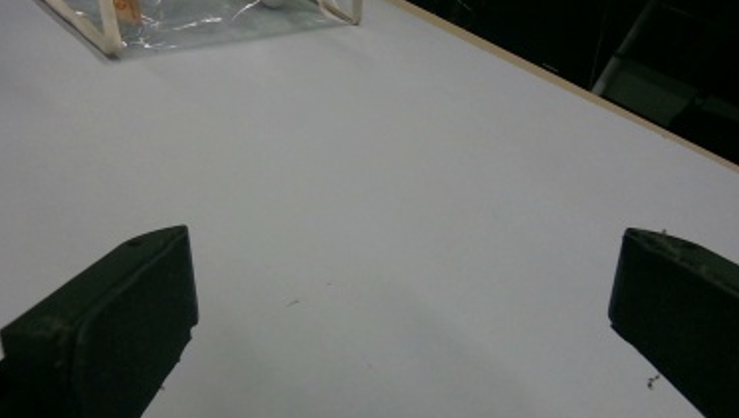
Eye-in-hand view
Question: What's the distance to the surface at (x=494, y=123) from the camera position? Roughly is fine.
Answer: I'd estimate 14 inches.

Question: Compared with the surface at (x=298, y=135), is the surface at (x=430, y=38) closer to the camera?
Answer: no

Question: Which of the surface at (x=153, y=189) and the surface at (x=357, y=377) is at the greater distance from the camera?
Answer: Farther: the surface at (x=153, y=189)

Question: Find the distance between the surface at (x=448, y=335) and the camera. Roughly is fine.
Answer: Its depth is about 7 inches.

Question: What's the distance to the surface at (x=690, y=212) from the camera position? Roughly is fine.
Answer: Depth: 12 inches.

